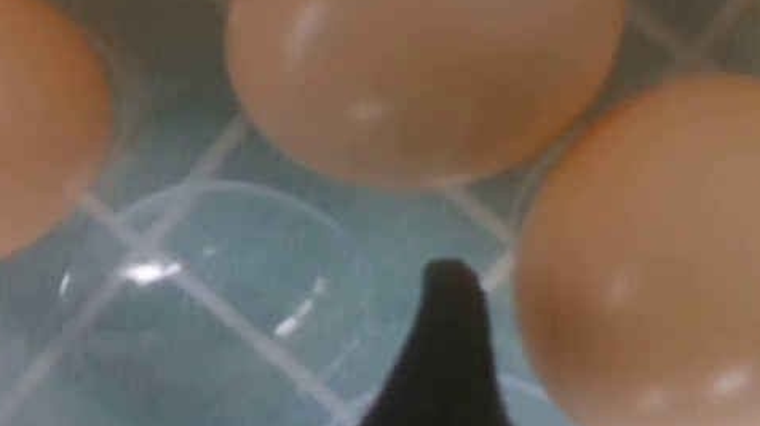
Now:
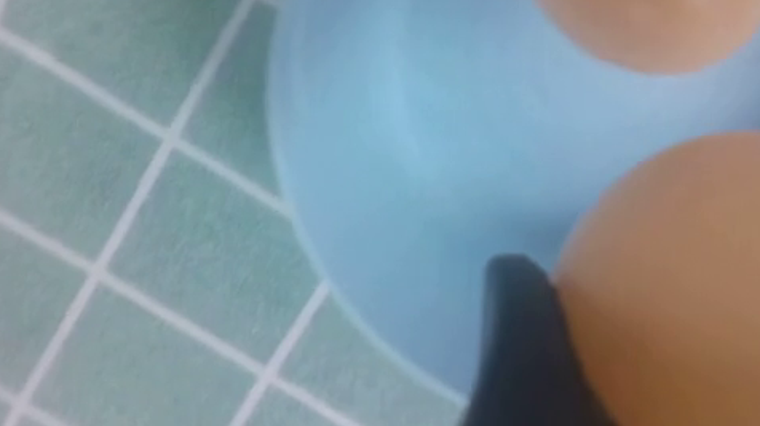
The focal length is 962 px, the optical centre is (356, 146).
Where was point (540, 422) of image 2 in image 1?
on the gripper
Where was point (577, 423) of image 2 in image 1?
on the gripper
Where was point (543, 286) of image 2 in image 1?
on the gripper
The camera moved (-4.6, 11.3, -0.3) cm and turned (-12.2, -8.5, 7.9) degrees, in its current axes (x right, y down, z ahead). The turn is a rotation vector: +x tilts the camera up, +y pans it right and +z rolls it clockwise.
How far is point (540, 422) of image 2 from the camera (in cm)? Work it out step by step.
In image 1: it moves with the camera, so can't triangulate
Depth by eye ~ 7.8 cm
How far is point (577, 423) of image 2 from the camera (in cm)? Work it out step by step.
In image 1: it moves with the camera, so can't triangulate
Depth by eye ~ 7.8 cm
